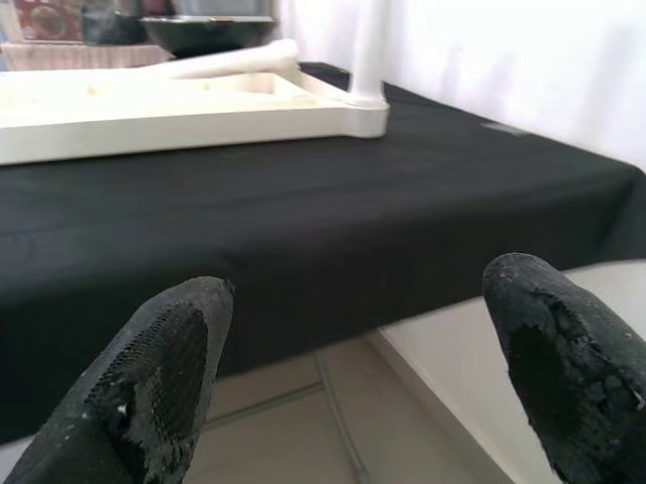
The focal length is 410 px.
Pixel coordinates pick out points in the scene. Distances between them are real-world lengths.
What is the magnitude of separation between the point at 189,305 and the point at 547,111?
1.724 ft

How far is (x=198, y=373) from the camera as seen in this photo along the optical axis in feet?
0.26

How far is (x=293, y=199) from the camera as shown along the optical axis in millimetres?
331

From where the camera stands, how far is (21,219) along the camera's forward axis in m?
0.29

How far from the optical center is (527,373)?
0.08 metres

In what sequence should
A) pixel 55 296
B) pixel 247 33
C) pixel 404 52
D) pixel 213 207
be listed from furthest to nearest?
pixel 247 33 → pixel 404 52 → pixel 213 207 → pixel 55 296

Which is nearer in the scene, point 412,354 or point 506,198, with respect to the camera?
point 506,198

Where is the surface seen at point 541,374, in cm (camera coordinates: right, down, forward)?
(4.0, 2.5, 7.4)

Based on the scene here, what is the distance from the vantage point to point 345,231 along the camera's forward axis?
294 millimetres

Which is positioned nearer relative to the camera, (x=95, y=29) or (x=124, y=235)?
(x=124, y=235)

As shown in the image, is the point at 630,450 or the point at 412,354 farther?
the point at 412,354

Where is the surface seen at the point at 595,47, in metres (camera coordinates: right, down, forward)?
(0.282, -0.197, 0.425)

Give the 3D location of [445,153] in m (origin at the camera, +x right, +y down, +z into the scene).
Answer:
(0.131, -0.090, 0.438)

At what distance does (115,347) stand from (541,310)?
74 millimetres

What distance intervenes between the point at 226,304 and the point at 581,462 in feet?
0.24

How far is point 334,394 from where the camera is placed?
36.11 inches

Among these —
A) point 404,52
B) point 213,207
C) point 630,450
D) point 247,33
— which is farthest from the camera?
point 247,33

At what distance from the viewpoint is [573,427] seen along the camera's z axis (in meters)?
0.07

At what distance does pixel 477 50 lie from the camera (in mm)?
561

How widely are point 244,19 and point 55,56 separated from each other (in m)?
0.61

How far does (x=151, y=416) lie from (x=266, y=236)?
21.8cm

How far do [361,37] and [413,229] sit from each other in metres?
0.28

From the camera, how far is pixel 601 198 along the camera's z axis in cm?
38.4
